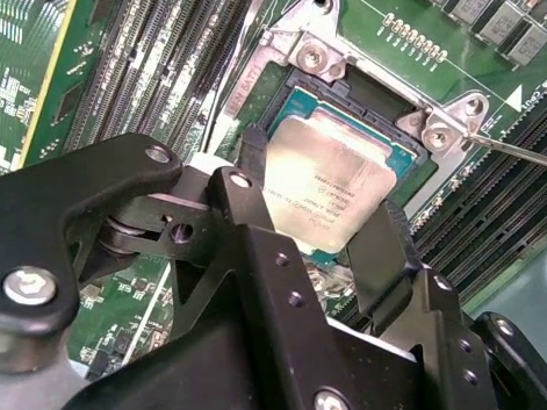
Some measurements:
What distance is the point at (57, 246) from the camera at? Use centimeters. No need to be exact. The camera is separated from the point at (57, 246) by 7 centimeters.
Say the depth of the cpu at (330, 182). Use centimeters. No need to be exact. Along the camera's viewing axis, the cpu at (330, 182) is 15 centimeters out.
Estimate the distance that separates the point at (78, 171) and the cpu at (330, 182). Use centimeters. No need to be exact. Going straight from the point at (78, 171) to the cpu at (330, 182) covers 8 centimeters.
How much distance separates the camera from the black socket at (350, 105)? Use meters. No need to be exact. The estimated depth of the black socket at (350, 105) from the camera is 0.14 meters.
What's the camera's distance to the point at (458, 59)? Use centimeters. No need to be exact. Along the camera's viewing axis, the point at (458, 59) is 13 centimeters out.
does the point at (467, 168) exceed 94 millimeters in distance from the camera Yes
